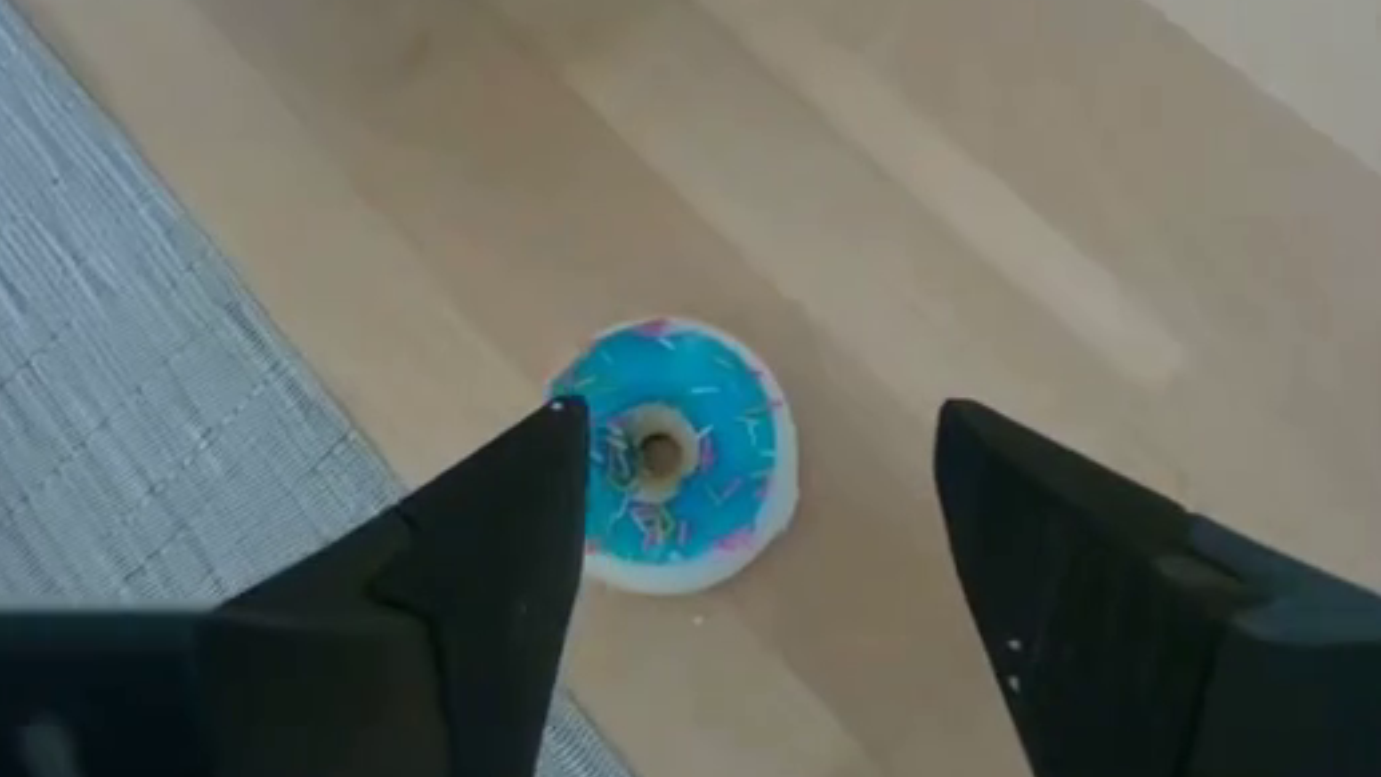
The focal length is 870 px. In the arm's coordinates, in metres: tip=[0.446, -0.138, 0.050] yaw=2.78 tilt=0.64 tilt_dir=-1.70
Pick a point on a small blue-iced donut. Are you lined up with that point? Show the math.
Small blue-iced donut: pixel (666, 473)
Spot straight below the gripper: (797, 485)
Offset right in the image ≈ -0.023 m
Offset up in the image ≈ 0.002 m
Image right, in the arm's axes = (cos(yaw), sin(yaw)) = (cos(2.78), sin(2.78)) = (-0.935, 0.354)
Image up, in the arm's axes = (-sin(yaw), cos(yaw)) = (-0.354, -0.935)
Move = offset right * image right + offset up * image up = -0.023 * (-0.935, 0.354) + 0.002 * (-0.354, -0.935) = (0.021, -0.010) m
Target = tip + move = (0.446, -0.138) + (0.021, -0.010) = (0.467, -0.148) m
Distance to move = sqrt(0.021^2 + (-0.010)^2) = 0.023 m
Lined up (within 0.02 m)? 0.023 >= 0.02, so no
